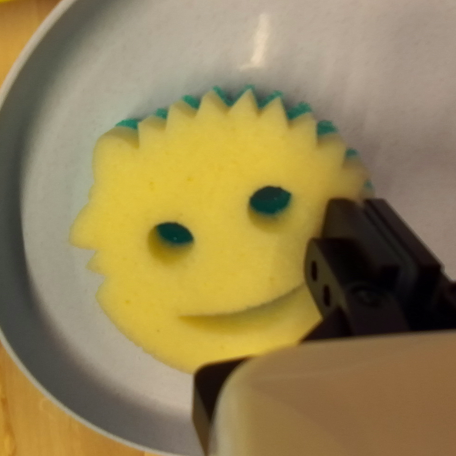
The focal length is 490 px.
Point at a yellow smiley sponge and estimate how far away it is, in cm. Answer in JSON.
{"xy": [219, 206], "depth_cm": 15.6}
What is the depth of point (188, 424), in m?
0.258
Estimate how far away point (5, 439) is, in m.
0.263
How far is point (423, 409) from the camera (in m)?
0.067
